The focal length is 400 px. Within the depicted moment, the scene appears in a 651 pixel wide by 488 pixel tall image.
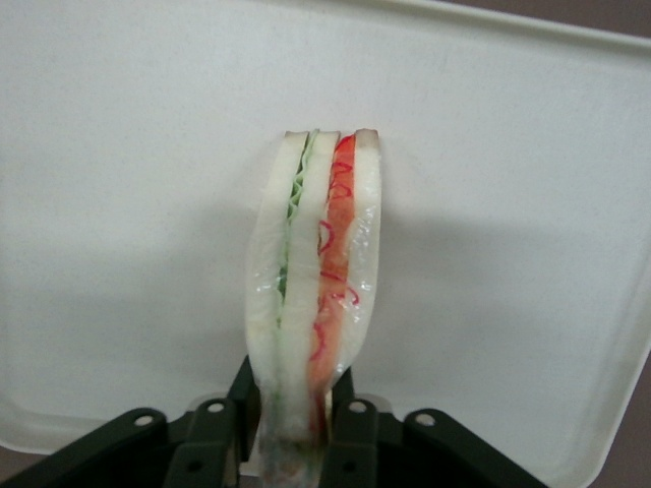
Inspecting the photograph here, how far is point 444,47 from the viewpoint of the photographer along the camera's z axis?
0.615 ft

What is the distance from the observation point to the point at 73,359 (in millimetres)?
227

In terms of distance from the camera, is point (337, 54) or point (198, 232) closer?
point (337, 54)

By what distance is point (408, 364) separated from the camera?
0.233 m

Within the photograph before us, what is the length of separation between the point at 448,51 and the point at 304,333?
0.151 m

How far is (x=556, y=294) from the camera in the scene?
0.728 ft

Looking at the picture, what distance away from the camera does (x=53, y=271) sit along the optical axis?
21.2 centimetres

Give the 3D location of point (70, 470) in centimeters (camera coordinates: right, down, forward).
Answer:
(-5.9, 5.1, 9.0)

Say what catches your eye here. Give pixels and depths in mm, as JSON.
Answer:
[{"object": "tray", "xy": [123, 202], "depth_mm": 204}, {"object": "sandwich", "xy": [316, 273], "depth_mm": 135}]

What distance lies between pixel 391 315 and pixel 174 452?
149 millimetres

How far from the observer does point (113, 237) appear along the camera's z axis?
20.8 centimetres

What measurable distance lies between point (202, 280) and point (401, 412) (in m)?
0.143

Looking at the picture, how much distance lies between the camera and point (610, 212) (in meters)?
0.210

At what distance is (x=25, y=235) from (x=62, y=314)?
4.7 centimetres

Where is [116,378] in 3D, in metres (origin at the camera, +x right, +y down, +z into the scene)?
(-0.125, 0.076, 0.231)

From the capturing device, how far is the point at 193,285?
0.217 meters

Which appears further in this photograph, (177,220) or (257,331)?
(177,220)

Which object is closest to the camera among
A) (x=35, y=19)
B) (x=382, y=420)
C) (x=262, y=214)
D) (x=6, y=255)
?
(x=382, y=420)
